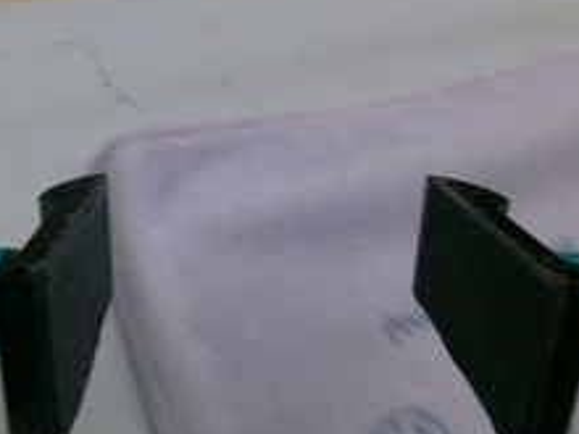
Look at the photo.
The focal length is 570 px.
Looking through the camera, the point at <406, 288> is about 17.1 cm away.
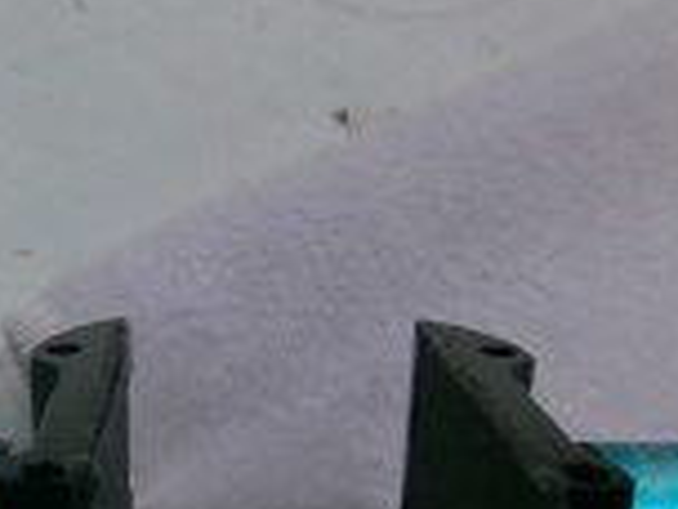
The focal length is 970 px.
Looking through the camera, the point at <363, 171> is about 16.9 cm away.
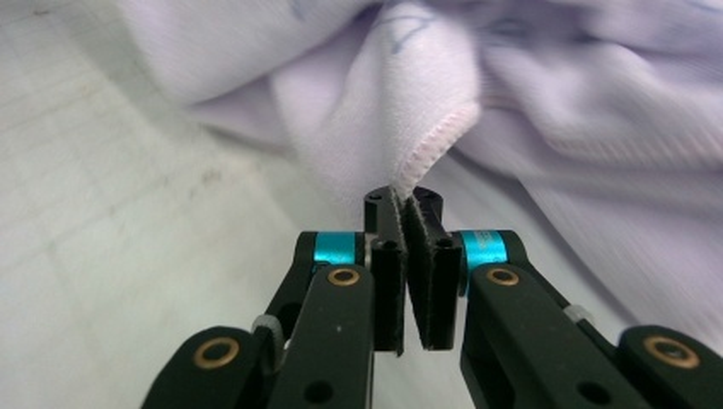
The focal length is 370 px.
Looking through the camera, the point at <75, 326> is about 12.1 cm away.
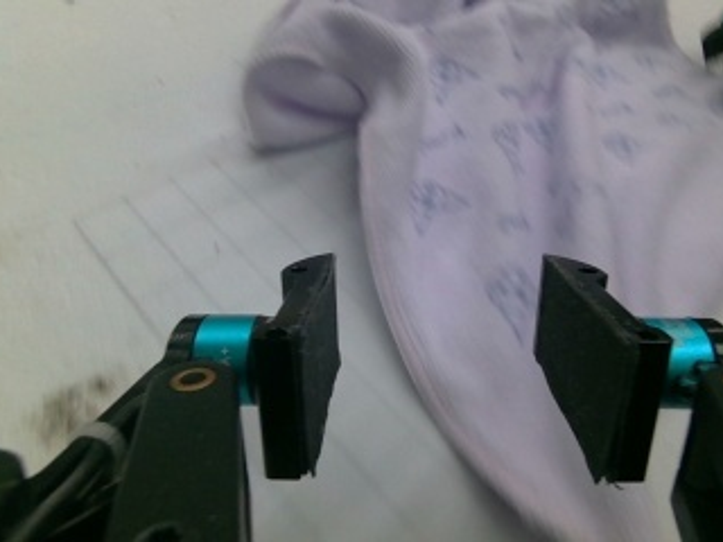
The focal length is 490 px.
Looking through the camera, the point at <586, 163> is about 22.9 cm away.
